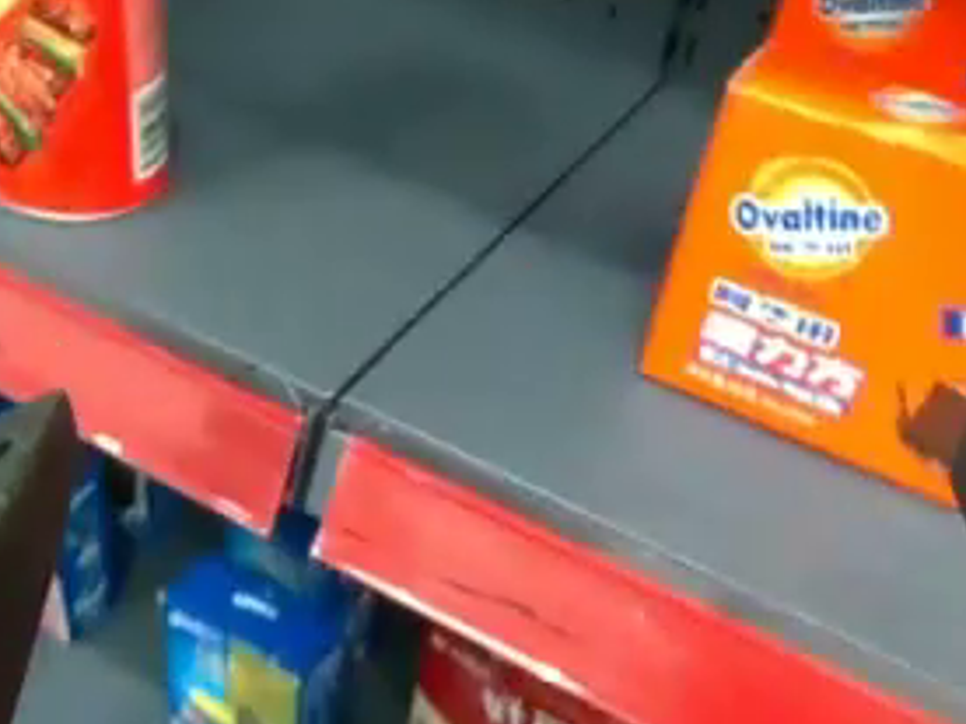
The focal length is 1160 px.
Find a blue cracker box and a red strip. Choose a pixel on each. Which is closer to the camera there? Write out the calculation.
Blue cracker box: pixel (257, 634), depth: about 63.2 cm
Red strip: pixel (194, 431), depth: about 36.6 cm
Comparison: 36.6 < 63.2
Closer: red strip
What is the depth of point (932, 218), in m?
0.303
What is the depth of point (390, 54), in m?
0.526
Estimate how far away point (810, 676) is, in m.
0.309
